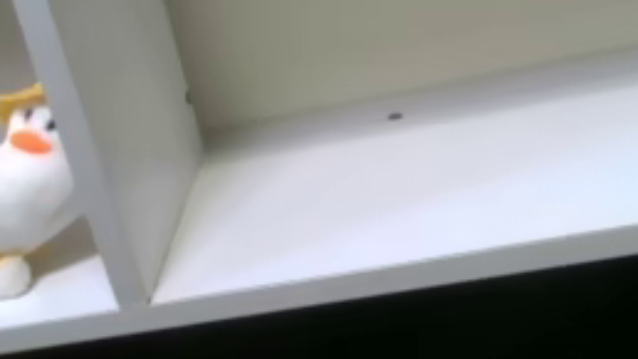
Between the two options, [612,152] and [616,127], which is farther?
[616,127]

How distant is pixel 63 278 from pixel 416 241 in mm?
154

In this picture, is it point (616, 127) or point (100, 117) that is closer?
point (100, 117)

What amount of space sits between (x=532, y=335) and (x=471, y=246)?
0.11m

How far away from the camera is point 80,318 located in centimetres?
31.9

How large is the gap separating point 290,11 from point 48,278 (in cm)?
21.2

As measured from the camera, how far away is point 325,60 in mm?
485

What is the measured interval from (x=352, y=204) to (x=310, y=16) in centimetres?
15.2

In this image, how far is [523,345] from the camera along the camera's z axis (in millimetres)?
386

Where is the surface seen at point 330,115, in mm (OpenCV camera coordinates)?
(5, -37, 481)

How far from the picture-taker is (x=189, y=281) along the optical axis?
0.33 metres

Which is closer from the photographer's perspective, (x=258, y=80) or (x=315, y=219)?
(x=315, y=219)

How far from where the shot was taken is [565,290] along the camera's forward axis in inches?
16.62

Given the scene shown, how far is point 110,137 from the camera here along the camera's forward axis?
31.2 centimetres

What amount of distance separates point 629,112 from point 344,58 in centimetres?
16.1

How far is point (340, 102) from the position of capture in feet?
1.63

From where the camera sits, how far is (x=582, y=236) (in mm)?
303

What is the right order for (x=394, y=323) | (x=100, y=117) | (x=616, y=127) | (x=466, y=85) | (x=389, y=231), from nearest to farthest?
1. (x=100, y=117)
2. (x=389, y=231)
3. (x=616, y=127)
4. (x=394, y=323)
5. (x=466, y=85)

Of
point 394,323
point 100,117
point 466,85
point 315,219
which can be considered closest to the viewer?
point 100,117

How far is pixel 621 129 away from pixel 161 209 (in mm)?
210

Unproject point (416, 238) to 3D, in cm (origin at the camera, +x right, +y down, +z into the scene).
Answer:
(3.8, 2.4, 32.3)

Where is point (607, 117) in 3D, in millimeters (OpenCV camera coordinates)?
(135, -28, 401)

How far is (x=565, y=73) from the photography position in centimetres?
46.7
